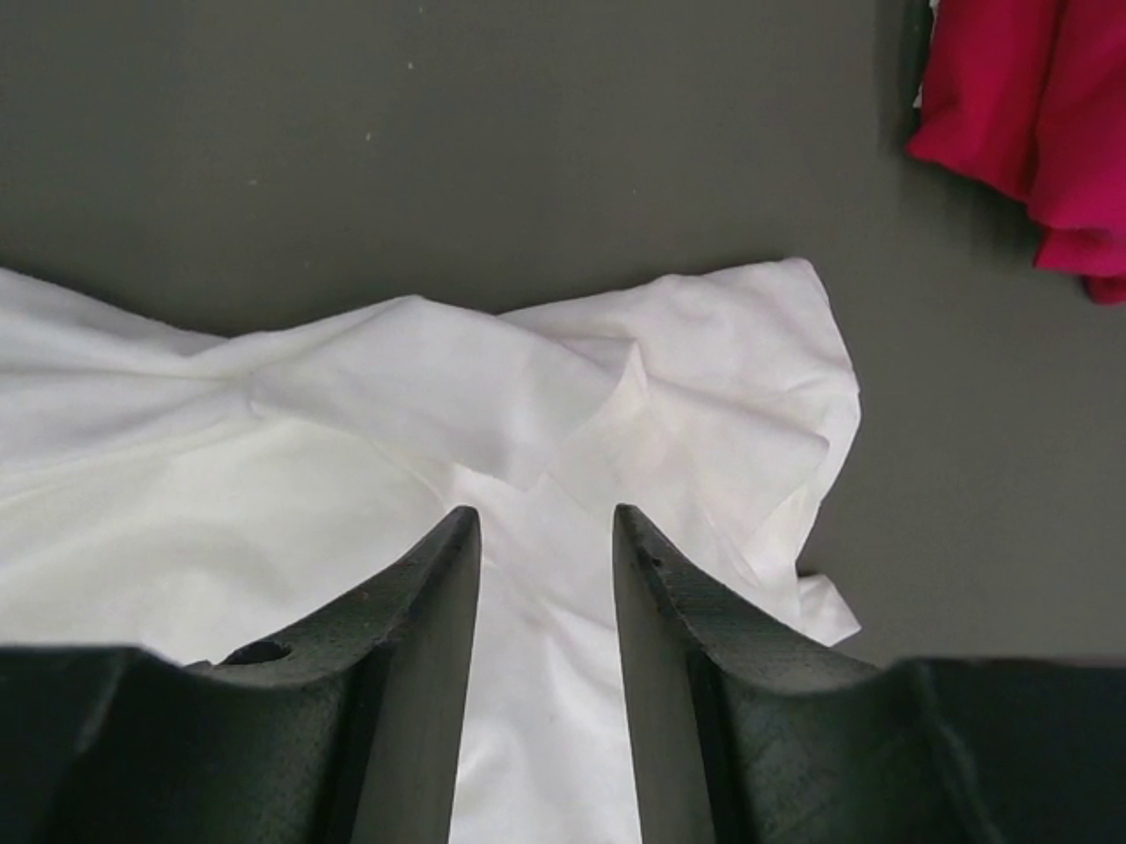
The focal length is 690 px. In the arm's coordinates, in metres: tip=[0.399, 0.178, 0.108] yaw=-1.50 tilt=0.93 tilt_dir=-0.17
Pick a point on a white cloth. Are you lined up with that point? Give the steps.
White cloth: at (201, 484)
Where the gripper would land if lowered vertically: (479, 496)
Offset right in the picture ≈ -0.079 m
Offset up in the picture ≈ 0.004 m
Picture right, in the arm's axes = (cos(yaw), sin(yaw)) = (cos(-1.50), sin(-1.50)) = (0.071, -0.997)
Picture up, in the arm's axes = (-sin(yaw), cos(yaw)) = (0.997, 0.071)
Move = offset right · picture right + offset up · picture up = -0.079 · (0.071, -0.997) + 0.004 · (0.997, 0.071) = (-0.002, 0.079) m
Goal = tip + move = (0.399, 0.178) + (-0.002, 0.079) = (0.397, 0.257) m
Length of the move = √((-0.002)² + 0.079²) = 0.079 m
Lined up (within 0.02 m)? 0.079 ≥ 0.02, so no
